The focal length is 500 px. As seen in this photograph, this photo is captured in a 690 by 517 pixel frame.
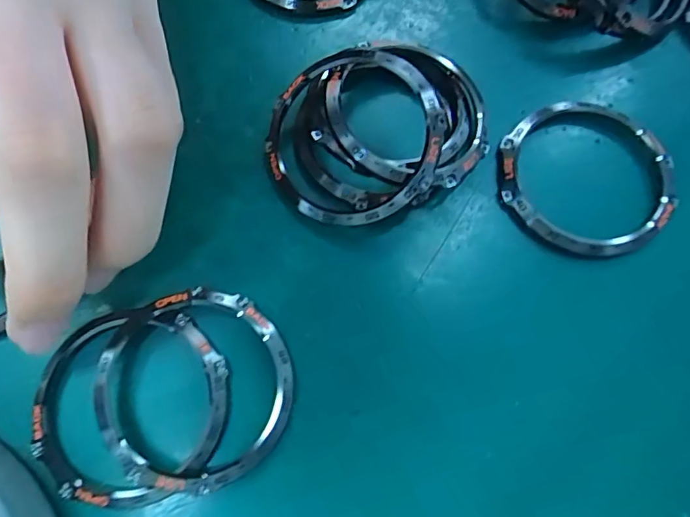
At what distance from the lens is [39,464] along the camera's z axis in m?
0.115

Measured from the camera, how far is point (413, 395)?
23.7 centimetres

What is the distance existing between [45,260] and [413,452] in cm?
19.3

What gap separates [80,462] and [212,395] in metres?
0.035

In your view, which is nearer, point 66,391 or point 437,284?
point 66,391

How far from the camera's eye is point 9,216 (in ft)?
0.297

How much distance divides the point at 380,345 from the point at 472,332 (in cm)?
4.8

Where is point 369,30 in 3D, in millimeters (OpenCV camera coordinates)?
(10, -91, 203)

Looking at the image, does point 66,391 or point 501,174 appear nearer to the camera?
point 66,391

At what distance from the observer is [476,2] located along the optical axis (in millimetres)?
172

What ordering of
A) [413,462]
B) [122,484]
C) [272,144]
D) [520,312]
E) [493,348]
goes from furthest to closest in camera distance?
[413,462], [493,348], [520,312], [272,144], [122,484]

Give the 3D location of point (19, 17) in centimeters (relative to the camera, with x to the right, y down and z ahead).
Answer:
(-6.2, -4.6, 9.0)

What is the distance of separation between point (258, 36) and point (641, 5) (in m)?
0.140

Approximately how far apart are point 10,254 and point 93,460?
2.14 inches

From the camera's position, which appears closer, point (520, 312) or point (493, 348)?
point (520, 312)

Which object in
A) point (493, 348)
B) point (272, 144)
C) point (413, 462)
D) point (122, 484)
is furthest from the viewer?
point (413, 462)

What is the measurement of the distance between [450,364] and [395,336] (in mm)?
27

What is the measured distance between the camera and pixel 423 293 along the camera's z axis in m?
0.215

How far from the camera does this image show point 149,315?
0.124 meters

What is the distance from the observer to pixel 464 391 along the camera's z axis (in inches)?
8.61

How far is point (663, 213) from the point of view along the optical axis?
0.145 metres

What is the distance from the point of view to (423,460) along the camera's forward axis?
0.773 feet

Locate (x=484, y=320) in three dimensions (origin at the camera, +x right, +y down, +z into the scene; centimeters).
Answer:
(5.3, 2.4, 19.8)
